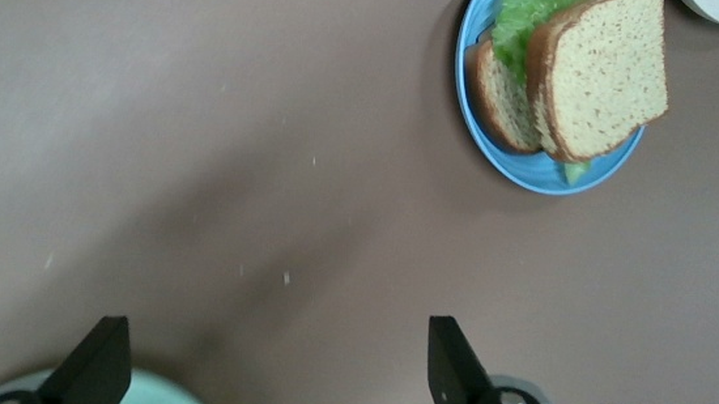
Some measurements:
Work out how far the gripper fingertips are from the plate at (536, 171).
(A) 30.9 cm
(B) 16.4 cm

A

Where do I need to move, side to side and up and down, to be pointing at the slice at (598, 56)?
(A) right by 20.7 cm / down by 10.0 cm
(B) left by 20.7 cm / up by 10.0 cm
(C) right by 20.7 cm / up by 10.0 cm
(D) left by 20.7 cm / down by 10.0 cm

C

